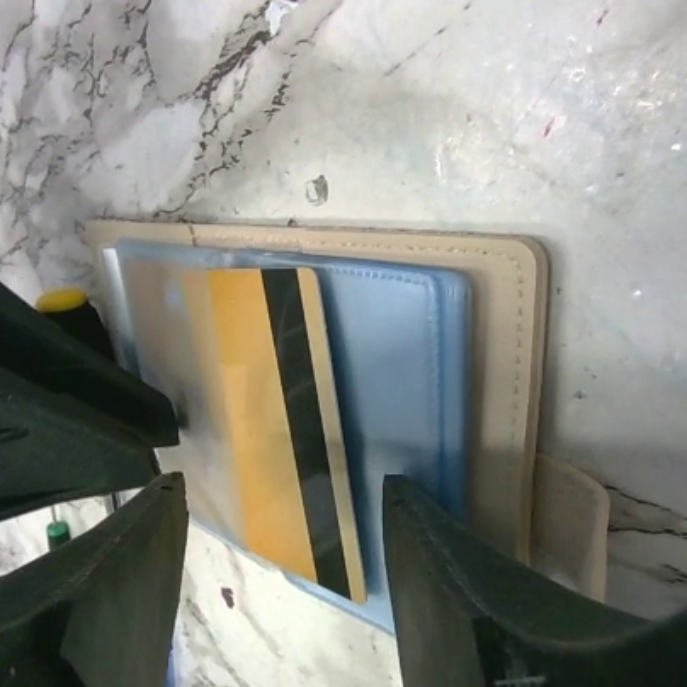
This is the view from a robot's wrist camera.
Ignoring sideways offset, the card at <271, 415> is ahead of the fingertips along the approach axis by 26 mm.
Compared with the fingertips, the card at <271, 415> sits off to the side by 4 mm left.
